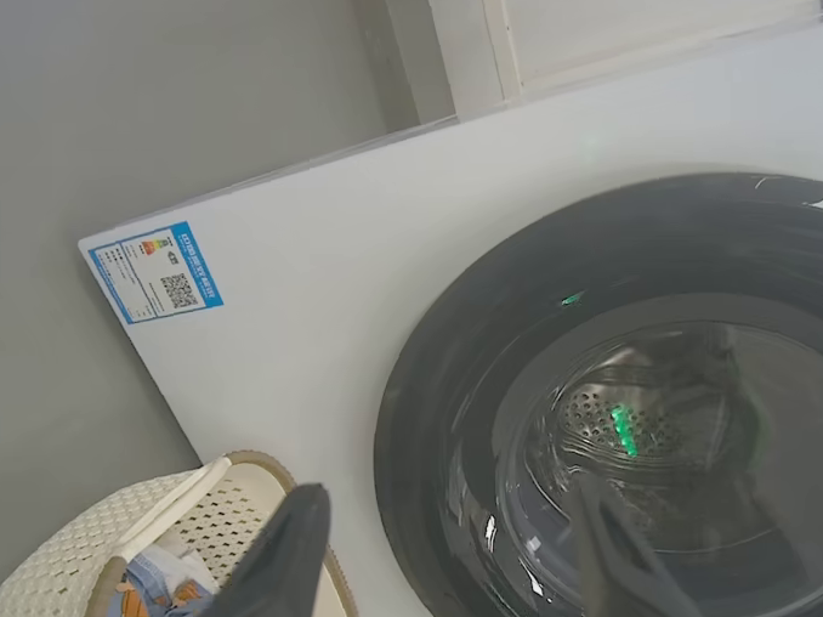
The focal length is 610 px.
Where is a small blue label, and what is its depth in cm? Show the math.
Position in the image: (154, 272)
Edge pixels: (143, 234), (167, 316)
Size in pixels = sqrt((167 - 143)^2 + (316 - 234)^2) = 85 px
Real size ≈ 6.3 cm
Distance from the camera = focal length * real size / size in pixels = 610 * 6.3 / 85 = 45.2 cm
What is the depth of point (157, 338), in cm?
49.2
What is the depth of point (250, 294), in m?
0.453
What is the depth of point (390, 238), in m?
0.410
